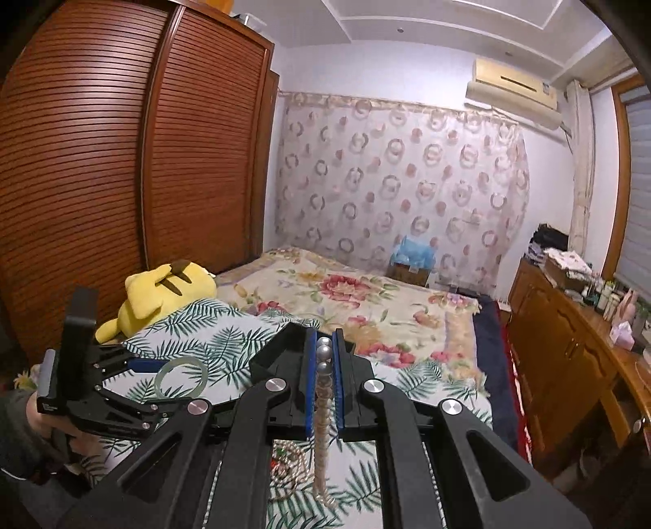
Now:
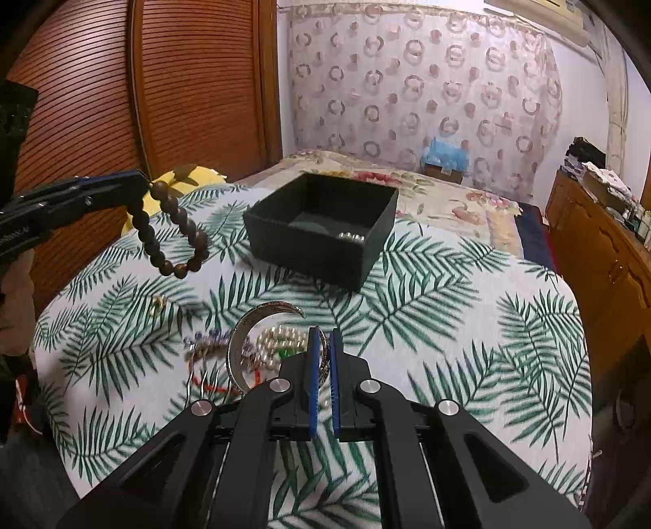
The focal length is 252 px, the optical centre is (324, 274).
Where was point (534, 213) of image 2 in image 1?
[493, 308]
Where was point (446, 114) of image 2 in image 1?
[418, 213]
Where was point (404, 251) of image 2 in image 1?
hidden
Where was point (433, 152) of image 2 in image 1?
[403, 251]
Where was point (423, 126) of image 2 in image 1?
[396, 225]
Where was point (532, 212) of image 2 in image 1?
[492, 307]
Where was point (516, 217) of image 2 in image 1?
[474, 315]
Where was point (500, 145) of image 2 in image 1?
[467, 240]
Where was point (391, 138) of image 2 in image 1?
[365, 236]
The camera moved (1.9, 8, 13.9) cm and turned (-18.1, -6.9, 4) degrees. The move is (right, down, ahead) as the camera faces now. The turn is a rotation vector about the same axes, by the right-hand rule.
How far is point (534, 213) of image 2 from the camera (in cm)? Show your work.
Match in image 1: (493, 308)
Lens distortion: too large to triangulate
Estimated depth ≈ 95.6 cm
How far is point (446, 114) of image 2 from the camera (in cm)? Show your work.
Match in image 1: (418, 213)
Lens distortion: too large to triangulate
Estimated depth ≈ 148.3 cm
